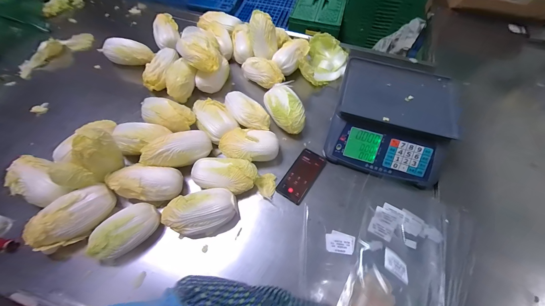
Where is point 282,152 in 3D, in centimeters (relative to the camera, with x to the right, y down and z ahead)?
(3.2, -0.1, 74.8)

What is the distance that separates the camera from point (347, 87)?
707 mm

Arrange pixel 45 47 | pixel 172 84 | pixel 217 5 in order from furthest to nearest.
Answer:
pixel 217 5 → pixel 45 47 → pixel 172 84

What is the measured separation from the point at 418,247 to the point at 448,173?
922 mm

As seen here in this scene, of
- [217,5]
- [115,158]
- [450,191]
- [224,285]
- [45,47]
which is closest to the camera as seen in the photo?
[224,285]

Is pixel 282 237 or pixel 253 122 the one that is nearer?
pixel 282 237

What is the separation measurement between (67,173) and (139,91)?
1.963ft

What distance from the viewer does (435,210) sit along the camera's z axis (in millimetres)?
653

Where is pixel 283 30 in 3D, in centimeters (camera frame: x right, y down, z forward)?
(4.1, -47.6, 92.0)

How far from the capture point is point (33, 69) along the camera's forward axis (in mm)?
877

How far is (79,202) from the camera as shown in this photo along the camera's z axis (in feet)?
1.809

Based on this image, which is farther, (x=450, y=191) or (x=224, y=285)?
(x=450, y=191)

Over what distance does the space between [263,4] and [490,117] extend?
223.7 centimetres

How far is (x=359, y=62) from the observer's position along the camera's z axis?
0.767 m

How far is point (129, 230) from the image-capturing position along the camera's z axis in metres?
0.547

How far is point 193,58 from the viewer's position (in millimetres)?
742

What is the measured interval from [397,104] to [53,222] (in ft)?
3.033

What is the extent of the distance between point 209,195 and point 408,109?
0.598 metres

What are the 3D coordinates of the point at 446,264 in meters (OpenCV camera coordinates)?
(0.424, 0.272, 0.577)

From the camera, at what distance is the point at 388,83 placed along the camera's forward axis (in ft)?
2.406

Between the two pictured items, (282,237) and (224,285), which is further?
(282,237)

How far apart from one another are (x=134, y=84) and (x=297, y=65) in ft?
2.269

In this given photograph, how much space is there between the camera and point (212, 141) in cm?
69.9
